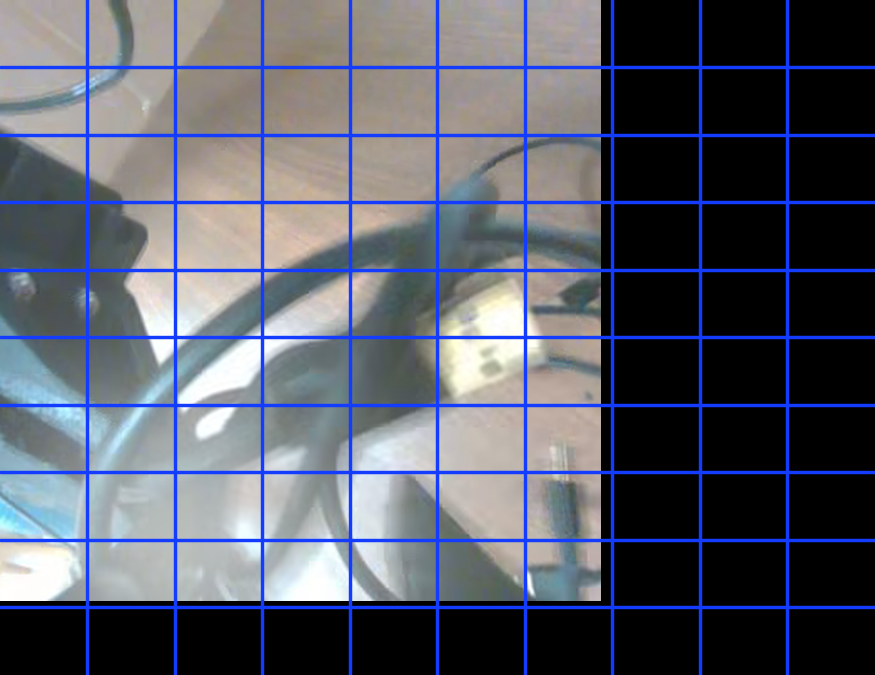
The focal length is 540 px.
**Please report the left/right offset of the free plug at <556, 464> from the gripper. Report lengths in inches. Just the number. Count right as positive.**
+5.9

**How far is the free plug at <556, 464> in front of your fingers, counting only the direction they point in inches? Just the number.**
7.1

